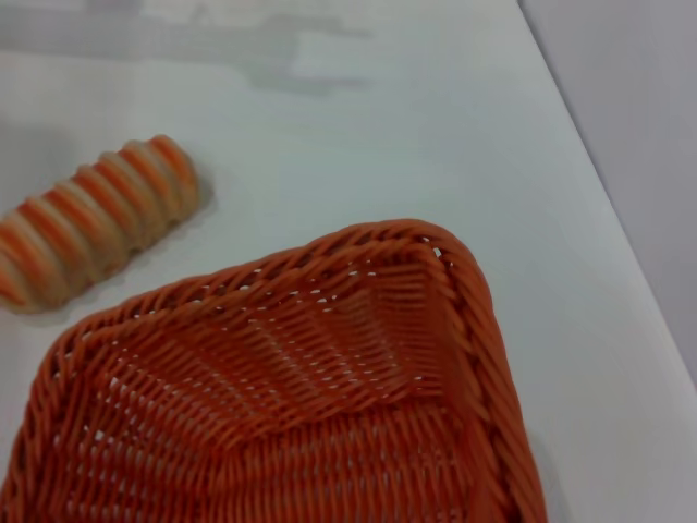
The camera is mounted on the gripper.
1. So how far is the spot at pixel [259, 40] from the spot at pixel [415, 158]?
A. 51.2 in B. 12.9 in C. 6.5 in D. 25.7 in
C
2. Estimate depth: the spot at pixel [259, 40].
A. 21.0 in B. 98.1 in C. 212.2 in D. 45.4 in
A
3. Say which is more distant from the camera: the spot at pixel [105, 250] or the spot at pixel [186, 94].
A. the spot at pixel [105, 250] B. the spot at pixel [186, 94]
B
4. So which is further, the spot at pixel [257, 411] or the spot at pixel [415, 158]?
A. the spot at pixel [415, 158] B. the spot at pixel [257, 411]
A
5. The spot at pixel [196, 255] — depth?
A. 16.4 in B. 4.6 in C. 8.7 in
A
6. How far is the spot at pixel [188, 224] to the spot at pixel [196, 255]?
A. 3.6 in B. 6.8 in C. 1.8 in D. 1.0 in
D
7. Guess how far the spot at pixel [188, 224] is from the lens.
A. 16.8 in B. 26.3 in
A
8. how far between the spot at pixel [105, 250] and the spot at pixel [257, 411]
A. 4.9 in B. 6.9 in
A
